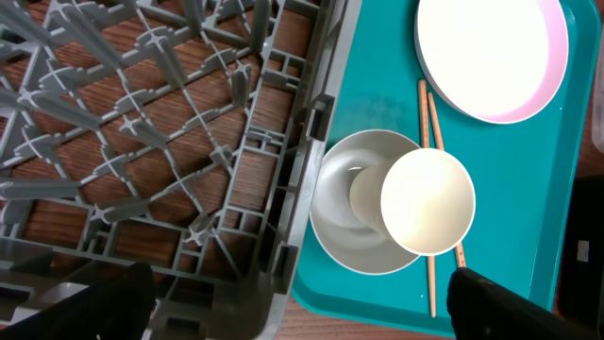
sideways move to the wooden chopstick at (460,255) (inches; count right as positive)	+6.4
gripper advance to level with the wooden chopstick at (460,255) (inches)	6.9
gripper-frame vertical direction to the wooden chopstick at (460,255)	down
